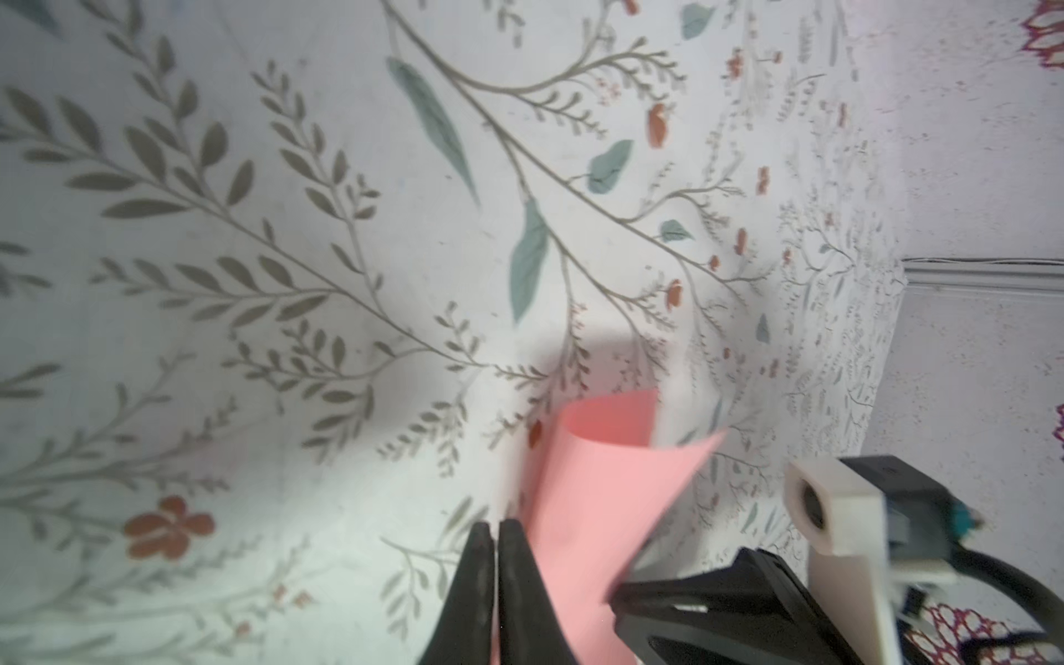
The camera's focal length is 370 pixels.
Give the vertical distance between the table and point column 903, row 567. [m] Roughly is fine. 0.09 m.
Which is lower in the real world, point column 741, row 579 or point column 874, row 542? Point column 741, row 579.
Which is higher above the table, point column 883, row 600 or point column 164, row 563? Point column 883, row 600.
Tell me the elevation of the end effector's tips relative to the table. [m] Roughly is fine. 0.03 m.
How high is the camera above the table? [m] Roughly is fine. 0.10 m.
